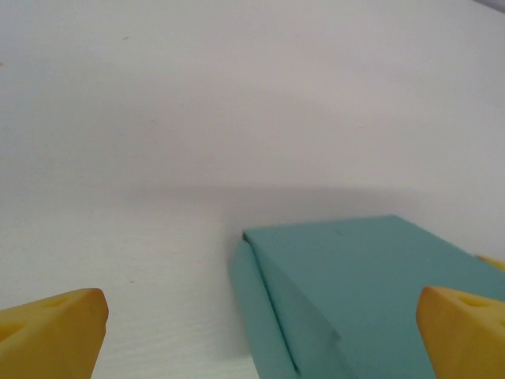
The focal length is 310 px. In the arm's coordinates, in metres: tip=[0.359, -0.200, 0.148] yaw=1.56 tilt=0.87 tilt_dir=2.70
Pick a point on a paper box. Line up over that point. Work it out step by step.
Paper box: pixel (371, 276)
Spot straight below the gripper: (169, 295)
Gap right in the picture ≈ 0.098 m
Gap up in the picture ≈ 0.012 m
Picture right, in the arm's axes = (cos(yaw), sin(yaw)) = (cos(1.56), sin(1.56)) = (0.011, 1.000)
Picture up, in the arm's axes = (-sin(yaw), cos(yaw)) = (-1.000, 0.011)
Move = gap right × picture right + gap up × picture up = 0.098 × (0.011, 1.000) + 0.012 × (-1.000, 0.011) = (-0.011, 0.098) m
Target = tip + move = (0.359, -0.200) + (-0.011, 0.098) = (0.348, -0.102) m
Length of the move = √((-0.011)² + 0.098²) = 0.099 m
Lined up before moving (within 0.02 m)? 0.099 ≥ 0.02, so no
